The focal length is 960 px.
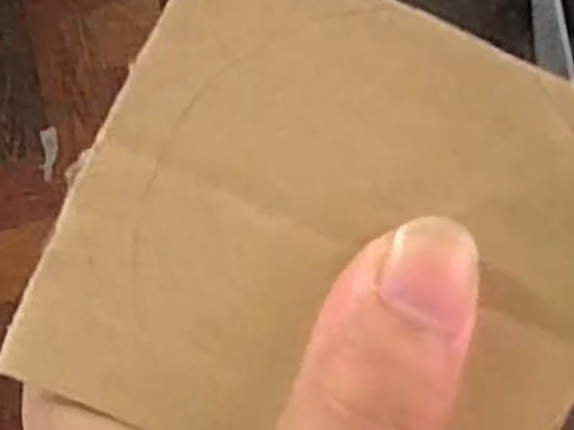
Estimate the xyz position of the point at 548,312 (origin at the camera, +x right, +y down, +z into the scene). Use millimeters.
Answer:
(40, 15, 153)

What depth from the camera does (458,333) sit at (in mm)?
145

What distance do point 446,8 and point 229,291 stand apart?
0.978 meters

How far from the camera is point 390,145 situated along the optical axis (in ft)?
0.486

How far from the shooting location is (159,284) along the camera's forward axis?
150mm

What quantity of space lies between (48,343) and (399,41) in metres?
0.072

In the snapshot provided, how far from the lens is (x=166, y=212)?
0.488 feet

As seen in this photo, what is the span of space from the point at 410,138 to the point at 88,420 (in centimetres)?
6.7

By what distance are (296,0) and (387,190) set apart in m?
0.032

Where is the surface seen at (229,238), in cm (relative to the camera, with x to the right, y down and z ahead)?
(-0.9, 0.4, 15.0)

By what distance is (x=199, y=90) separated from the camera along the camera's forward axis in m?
0.146

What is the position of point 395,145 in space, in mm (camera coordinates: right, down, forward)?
(16, -11, 148)

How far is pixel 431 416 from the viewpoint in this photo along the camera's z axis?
0.454 feet

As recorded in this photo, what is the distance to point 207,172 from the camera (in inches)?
5.84

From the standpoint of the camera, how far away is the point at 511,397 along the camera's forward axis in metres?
0.154

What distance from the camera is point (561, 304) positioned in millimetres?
153

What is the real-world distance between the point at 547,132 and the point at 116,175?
6.6cm

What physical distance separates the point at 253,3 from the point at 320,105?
0.061 ft
